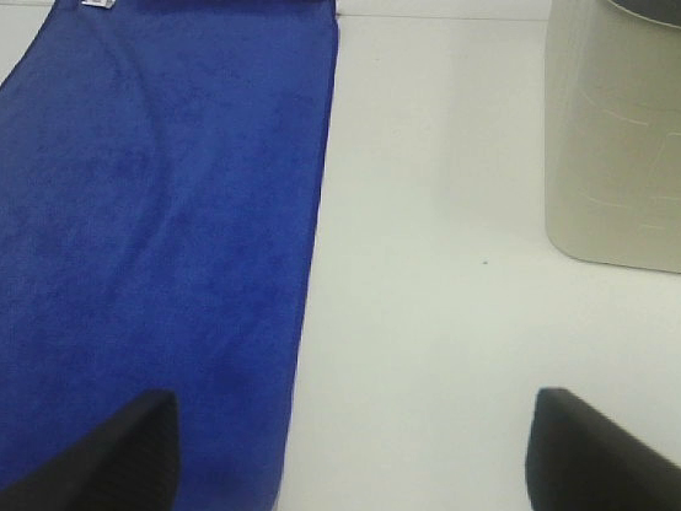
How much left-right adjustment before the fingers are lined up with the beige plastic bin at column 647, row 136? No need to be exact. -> Estimate: 18 centimeters right.
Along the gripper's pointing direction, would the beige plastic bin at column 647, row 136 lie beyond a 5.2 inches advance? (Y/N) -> Y
